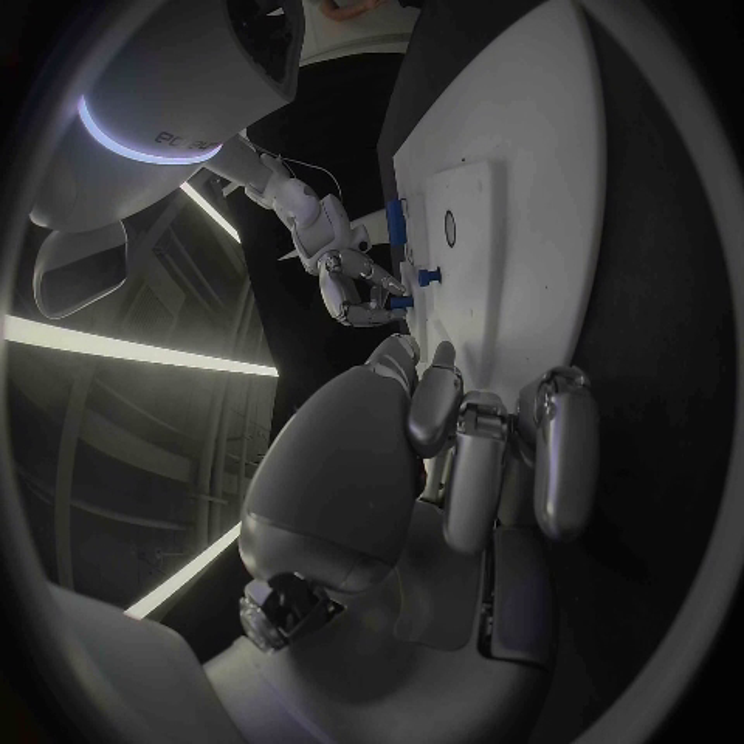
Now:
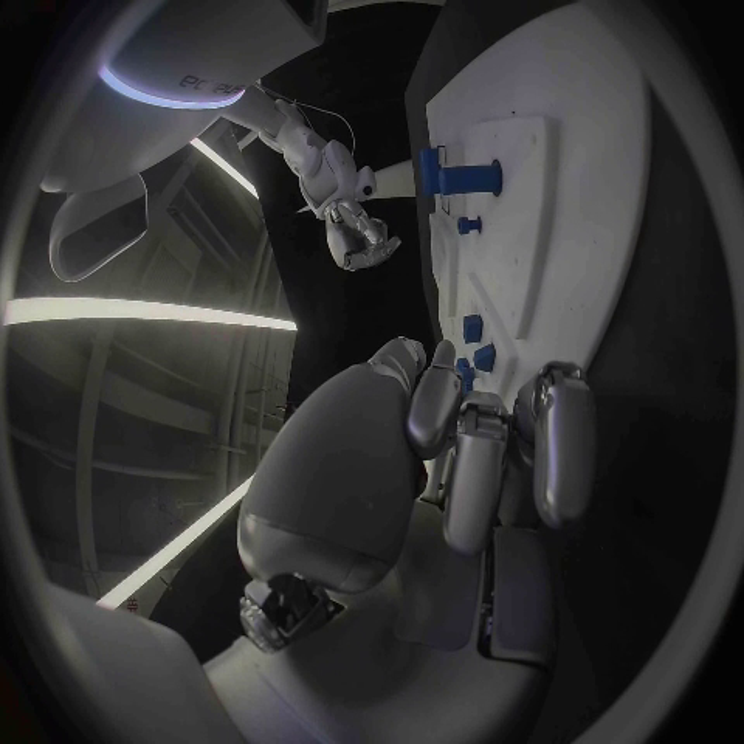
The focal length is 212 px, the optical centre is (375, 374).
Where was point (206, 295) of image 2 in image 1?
[189, 339]
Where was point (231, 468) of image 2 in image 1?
[212, 519]
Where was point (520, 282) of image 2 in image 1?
[476, 332]
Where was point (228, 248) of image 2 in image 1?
[211, 293]
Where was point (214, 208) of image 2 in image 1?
[199, 251]
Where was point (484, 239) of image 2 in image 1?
[443, 289]
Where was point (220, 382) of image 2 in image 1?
[201, 428]
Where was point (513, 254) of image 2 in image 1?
[469, 304]
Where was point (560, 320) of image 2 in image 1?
[516, 367]
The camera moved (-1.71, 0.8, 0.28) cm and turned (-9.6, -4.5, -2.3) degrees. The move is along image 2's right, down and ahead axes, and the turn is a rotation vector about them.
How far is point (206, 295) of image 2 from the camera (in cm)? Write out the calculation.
In image 1: (189, 339)
Lens distortion: too large to triangulate
Estimated depth: about 229.3 cm
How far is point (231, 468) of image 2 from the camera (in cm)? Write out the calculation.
In image 1: (212, 519)
Lens distortion: too large to triangulate
Estimated depth: about 224.4 cm
